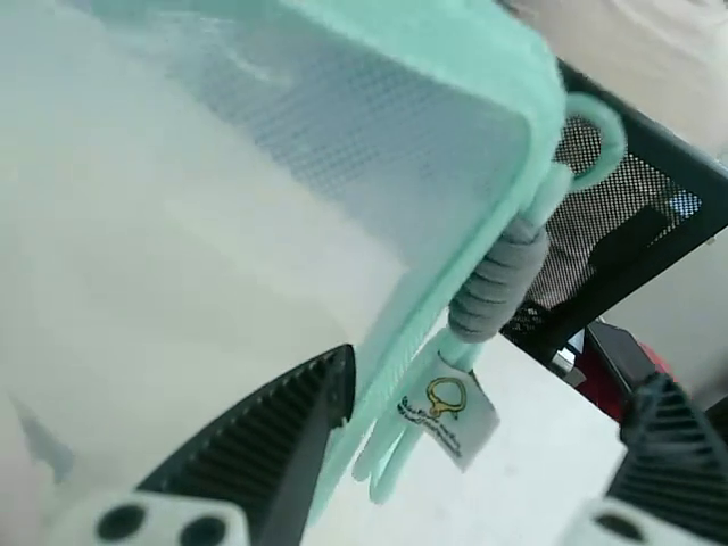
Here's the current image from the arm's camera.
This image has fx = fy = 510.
**Along the viewing direction, how far away is the spot at (x=346, y=488)?
[A] 0.264 metres
[B] 0.486 metres**
[A] 0.264 metres

**which one closer to camera, the spot at (x=697, y=349) or the spot at (x=408, y=527)?
[A] the spot at (x=697, y=349)
[B] the spot at (x=408, y=527)**
[B] the spot at (x=408, y=527)

**what is distance of the spot at (x=563, y=437) to the camera
[A] 0.386 metres
[B] 0.800 metres
[C] 1.655 metres
[D] 3.426 metres**
[A] 0.386 metres

**Say the depth of the spot at (x=22, y=461).
[A] 0.418 metres
[B] 0.201 metres**
[B] 0.201 metres

